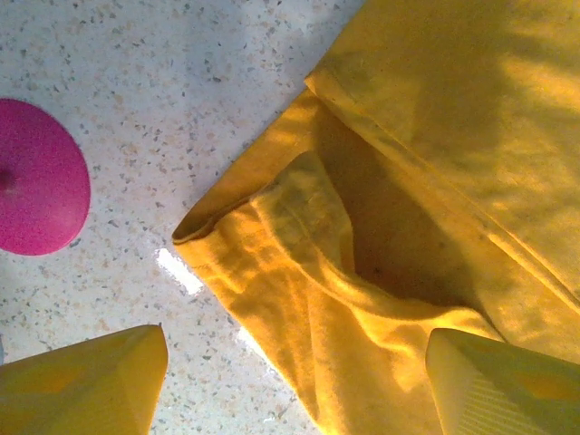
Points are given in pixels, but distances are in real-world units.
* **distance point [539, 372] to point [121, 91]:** 16.9 centimetres
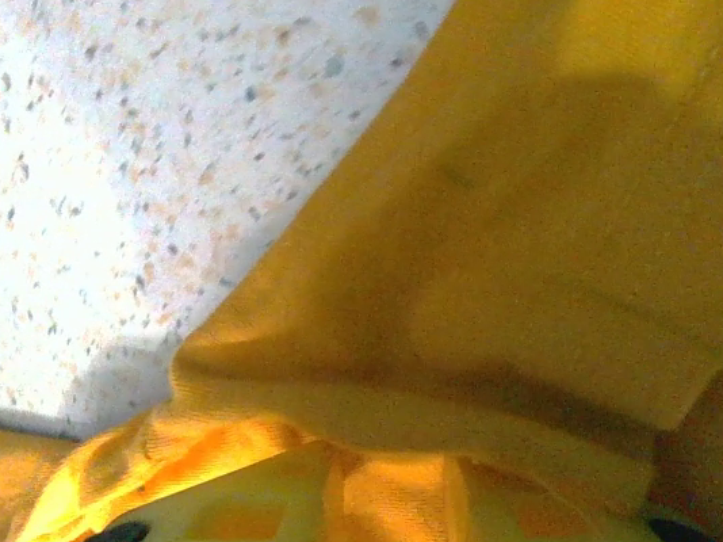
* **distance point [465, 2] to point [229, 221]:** 5.9 centimetres
